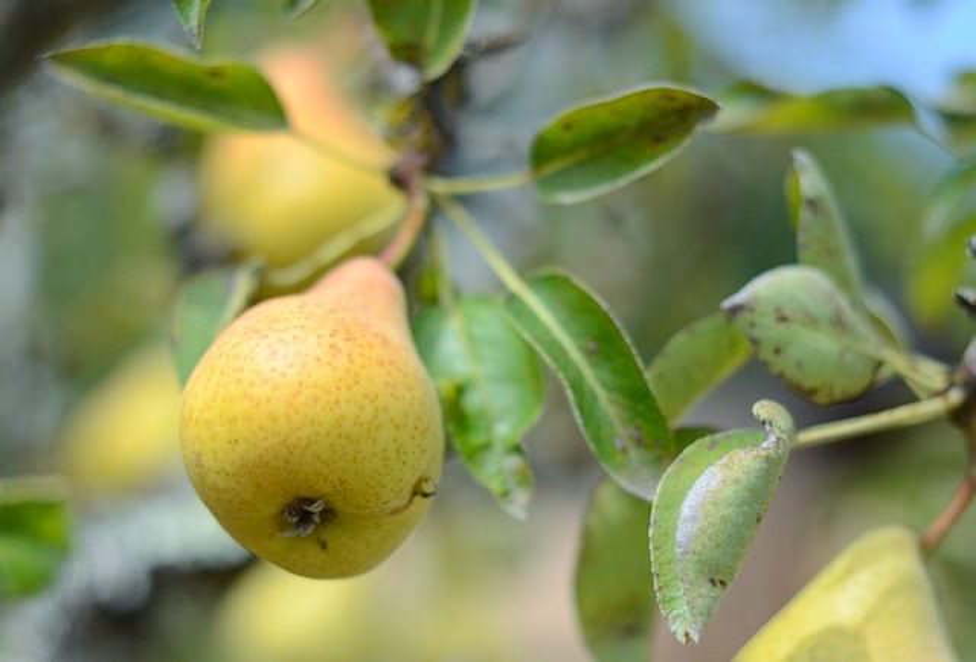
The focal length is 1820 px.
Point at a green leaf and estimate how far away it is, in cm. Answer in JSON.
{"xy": [712, 517], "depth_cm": 42.4}
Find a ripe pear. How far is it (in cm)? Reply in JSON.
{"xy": [317, 424], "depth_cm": 44.0}
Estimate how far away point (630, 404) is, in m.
0.49
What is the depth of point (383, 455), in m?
0.45
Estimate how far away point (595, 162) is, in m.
0.54
